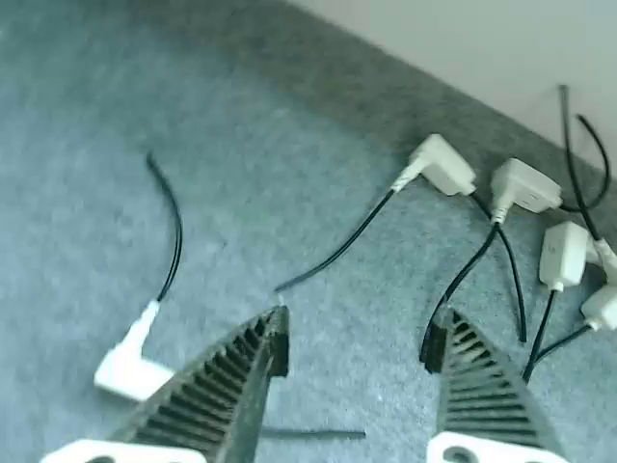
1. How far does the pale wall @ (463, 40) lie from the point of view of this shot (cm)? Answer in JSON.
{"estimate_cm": 36.0}
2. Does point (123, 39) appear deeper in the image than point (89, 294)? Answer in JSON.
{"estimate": true}
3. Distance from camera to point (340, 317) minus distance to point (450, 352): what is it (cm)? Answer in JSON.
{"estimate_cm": 22.6}
